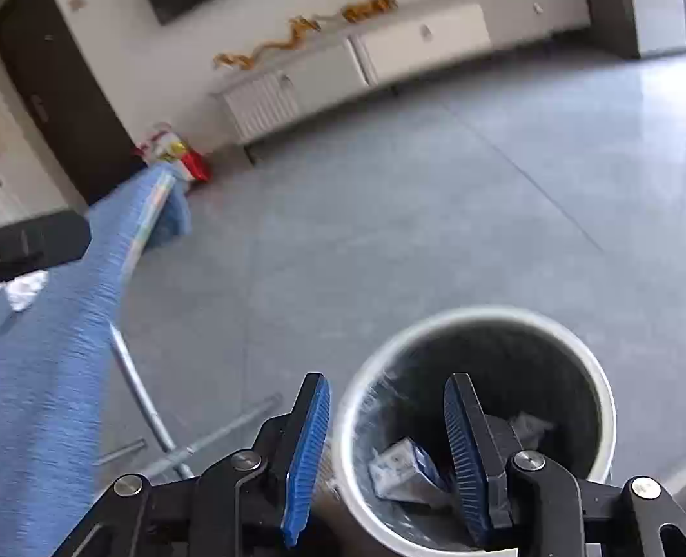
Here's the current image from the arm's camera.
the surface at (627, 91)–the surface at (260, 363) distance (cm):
151.0
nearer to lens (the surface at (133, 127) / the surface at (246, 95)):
surface at (246, 95)
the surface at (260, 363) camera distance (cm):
82.7
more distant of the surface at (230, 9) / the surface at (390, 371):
surface at (230, 9)
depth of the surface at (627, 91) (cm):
106.7
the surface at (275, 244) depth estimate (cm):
115.7
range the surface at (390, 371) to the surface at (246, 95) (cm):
151.2
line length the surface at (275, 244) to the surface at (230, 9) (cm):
124.4
